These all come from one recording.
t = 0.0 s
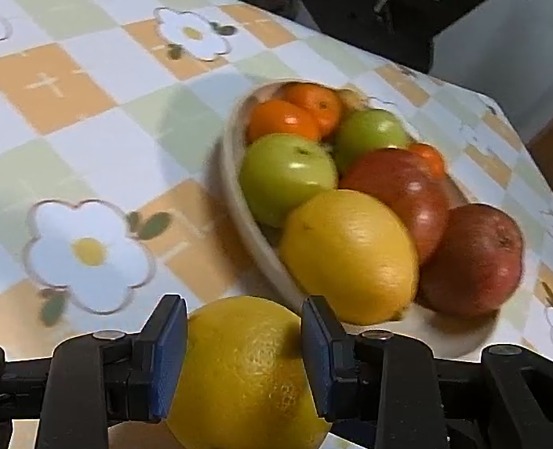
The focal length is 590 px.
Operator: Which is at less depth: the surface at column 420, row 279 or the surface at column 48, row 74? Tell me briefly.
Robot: The surface at column 48, row 74 is in front.
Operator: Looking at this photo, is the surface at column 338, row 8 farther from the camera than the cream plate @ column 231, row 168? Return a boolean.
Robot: True
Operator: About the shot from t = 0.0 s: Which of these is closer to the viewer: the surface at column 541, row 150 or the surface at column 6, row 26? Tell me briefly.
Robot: The surface at column 6, row 26, I think.
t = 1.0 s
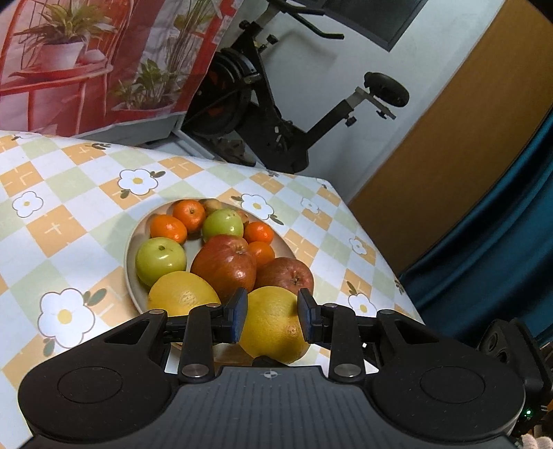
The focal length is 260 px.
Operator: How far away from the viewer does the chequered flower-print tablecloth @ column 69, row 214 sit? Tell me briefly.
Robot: That's 21.8cm.
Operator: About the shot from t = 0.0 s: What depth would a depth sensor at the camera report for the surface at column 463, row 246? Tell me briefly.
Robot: Looks like 30.2cm.
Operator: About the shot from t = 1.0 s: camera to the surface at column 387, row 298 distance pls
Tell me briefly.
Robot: The surface at column 387, row 298 sits about 38.5cm away.
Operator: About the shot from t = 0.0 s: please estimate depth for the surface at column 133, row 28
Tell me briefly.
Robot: Looks like 34.4cm.
